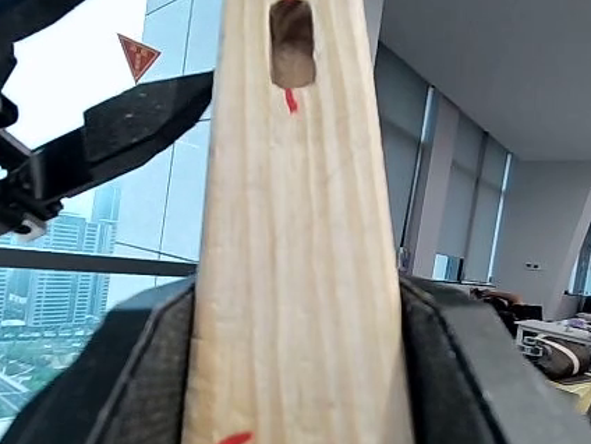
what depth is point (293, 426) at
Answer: 2.8 in from the camera.
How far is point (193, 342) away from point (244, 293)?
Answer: About 0.5 in, straight-line.
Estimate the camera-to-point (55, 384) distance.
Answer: 2.3 in, roughly.
